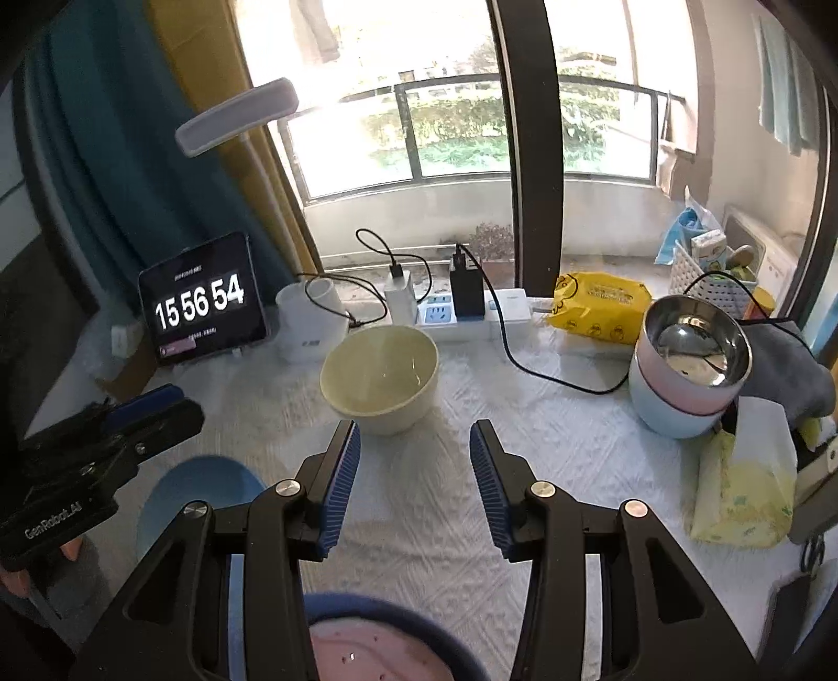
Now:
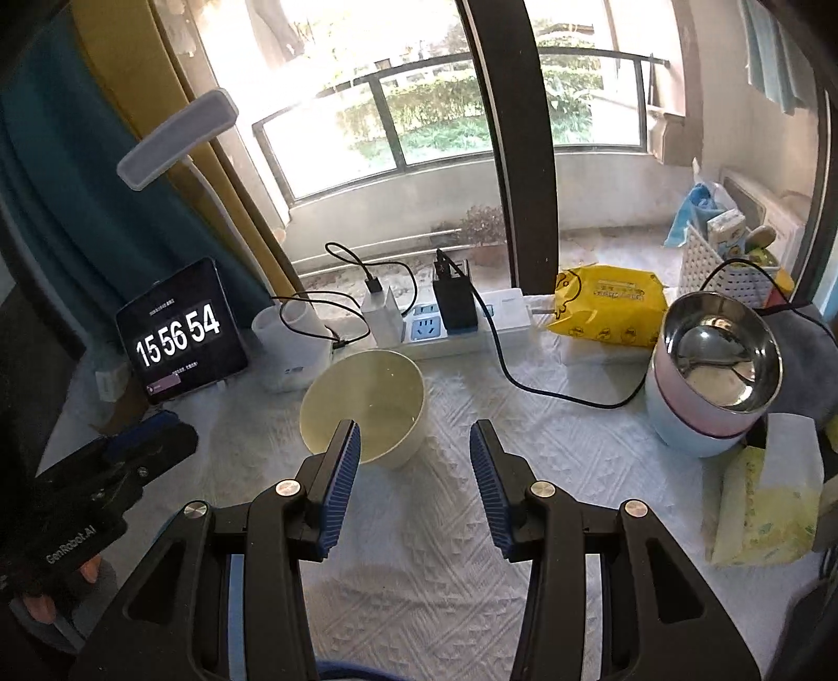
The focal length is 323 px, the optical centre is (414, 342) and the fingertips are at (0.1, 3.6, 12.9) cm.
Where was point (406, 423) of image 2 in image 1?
[414, 393]
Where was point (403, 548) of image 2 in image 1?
[403, 504]
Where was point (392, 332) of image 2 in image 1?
[408, 313]
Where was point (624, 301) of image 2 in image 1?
[613, 302]
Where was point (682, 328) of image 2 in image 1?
[661, 324]
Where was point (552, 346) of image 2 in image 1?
[549, 339]
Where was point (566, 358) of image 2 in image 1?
[560, 349]
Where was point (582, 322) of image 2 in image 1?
[576, 316]
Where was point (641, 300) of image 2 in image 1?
[629, 304]
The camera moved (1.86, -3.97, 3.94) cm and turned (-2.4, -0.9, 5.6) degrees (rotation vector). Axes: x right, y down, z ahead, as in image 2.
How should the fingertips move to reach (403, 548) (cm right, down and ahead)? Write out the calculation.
Same point in image 1: (403, 504)
Lens distortion: too large to triangulate
Depth by eye: about 23.1 cm
Right of the camera: about -1.0 cm
Down from the camera: about 17.4 cm
Offset = (right, down, depth) - fingertips = (-1.0, 17.4, 23.1) - (0.1, 3.6, 12.9) = (-1.1, 13.8, 10.2) cm
Between the fingers? no
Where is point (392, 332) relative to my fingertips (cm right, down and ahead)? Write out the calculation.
Same point in image 1: (408, 313)
Lens distortion: small
Corrected for the turn = (408, 313) rotated by (2.4, 0.9, -5.6) degrees = (410, 300)
Shift in y = 300 - 332 = -32 px
Pixels from centre = 300 - 342 = -42 px
Depth = (focal length * move down - pixels from centre * move ahead) / shift = (323 * (-3.97) - (-42) * 3.94) / (-32) = (-1282.31 - (-165.48)) / (-32) = -1116.83 / (-32) = 34.9 cm
Right of the camera = (x - centre x) * depth / focal length = (392 - 414) * 34.9 / 323 = -2.4 cm
Down from the camera = (y - centre y) * depth / focal length = (332 - 342) * 34.9 / 323 = -1.1 cm
Offset = (right, down, depth) - fingertips = (-2.4, -1.1, 34.9) - (0.1, 3.6, 12.9) = (-2.5, -4.7, 22.0) cm
Between the fingers? no
